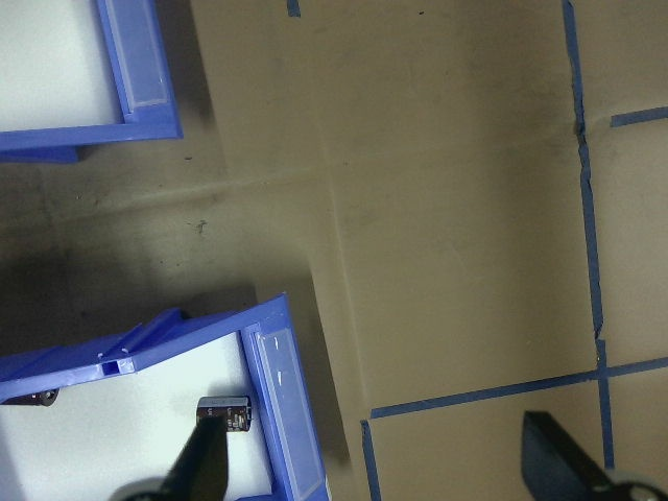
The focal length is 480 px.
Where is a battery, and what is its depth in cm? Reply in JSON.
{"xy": [231, 407], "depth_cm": 42.8}
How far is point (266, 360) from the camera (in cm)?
40.0
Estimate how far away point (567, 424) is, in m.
0.48
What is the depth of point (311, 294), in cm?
45.0
